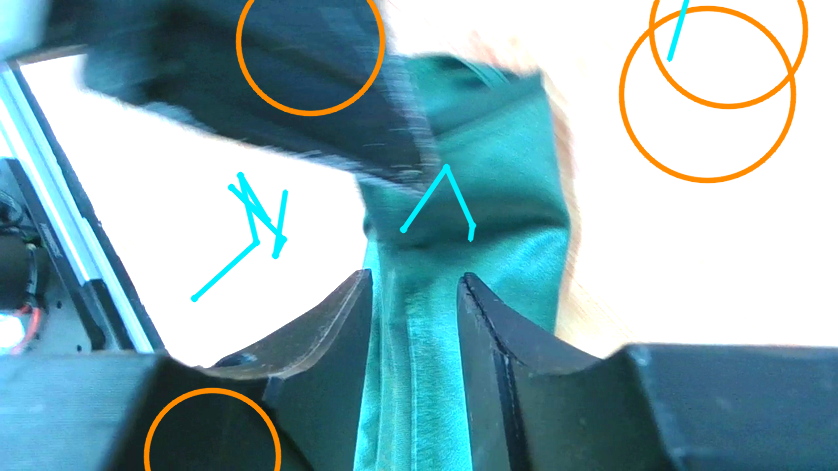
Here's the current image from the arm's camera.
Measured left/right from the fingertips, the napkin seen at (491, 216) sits 3.4 cm to the right.
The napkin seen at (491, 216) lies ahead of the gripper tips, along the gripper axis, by 4.0 cm.
